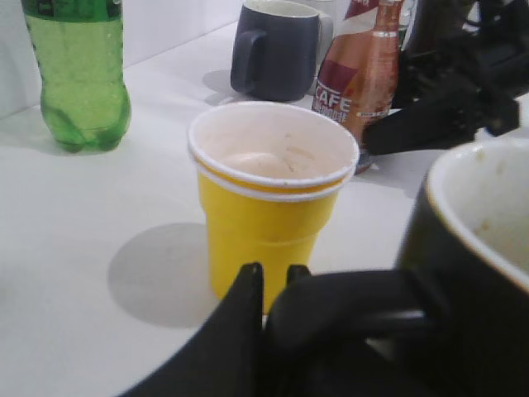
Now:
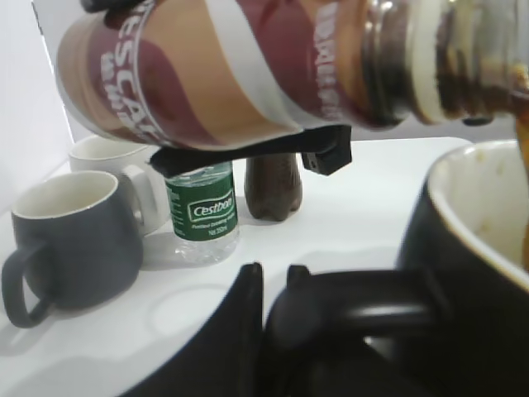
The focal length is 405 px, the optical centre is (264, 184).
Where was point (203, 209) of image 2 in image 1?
hidden
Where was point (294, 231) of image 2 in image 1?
hidden
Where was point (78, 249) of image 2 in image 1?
[283, 48]
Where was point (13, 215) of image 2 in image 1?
[245, 10]
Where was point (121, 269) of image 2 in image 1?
[301, 80]
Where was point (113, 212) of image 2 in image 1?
[311, 31]
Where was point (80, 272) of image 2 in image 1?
[278, 68]
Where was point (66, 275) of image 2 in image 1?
[268, 67]
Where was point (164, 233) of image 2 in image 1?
hidden
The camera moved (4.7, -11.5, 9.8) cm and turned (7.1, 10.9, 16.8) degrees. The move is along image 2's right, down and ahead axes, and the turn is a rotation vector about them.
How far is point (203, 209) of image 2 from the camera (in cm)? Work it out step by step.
Match in image 1: hidden, so can't triangulate
Depth by eye: about 33.4 cm
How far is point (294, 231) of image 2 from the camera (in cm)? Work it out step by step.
Match in image 1: hidden, so can't triangulate
Depth by eye: about 40.1 cm
